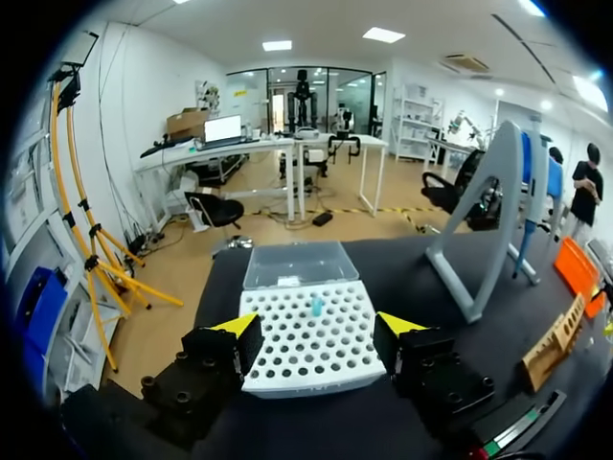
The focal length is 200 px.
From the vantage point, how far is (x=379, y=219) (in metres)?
1.94

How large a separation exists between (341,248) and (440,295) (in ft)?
0.58

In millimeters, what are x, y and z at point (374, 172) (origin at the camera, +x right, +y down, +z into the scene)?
(943, -1086, 3080)

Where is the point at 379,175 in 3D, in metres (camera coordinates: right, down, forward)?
(0.567, -0.577, 1.707)

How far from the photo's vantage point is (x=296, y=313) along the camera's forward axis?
7.13 inches

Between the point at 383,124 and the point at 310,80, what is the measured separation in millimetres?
2255

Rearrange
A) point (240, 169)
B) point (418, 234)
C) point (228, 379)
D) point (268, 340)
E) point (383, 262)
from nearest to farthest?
point (228, 379), point (268, 340), point (383, 262), point (418, 234), point (240, 169)

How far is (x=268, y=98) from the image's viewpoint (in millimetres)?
4302

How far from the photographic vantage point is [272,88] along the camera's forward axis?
4.17 meters

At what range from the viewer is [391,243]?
37.7 cm

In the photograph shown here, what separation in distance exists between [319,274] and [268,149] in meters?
1.41

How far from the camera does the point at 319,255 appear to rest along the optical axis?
1.016ft

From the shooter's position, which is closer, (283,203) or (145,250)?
(145,250)

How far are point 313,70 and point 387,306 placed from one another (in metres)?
5.85

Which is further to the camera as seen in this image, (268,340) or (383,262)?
(383,262)

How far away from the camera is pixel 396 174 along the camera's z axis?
3.12m

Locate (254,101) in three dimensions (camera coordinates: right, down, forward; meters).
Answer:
(-1.641, -3.659, 4.263)

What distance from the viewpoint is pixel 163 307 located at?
103.1 centimetres

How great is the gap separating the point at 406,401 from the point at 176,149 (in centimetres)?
193.8

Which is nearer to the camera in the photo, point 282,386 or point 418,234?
point 282,386

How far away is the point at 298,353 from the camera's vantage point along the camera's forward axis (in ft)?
0.49

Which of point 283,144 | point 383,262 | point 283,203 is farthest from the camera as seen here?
point 283,203

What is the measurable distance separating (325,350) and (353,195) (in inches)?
93.17
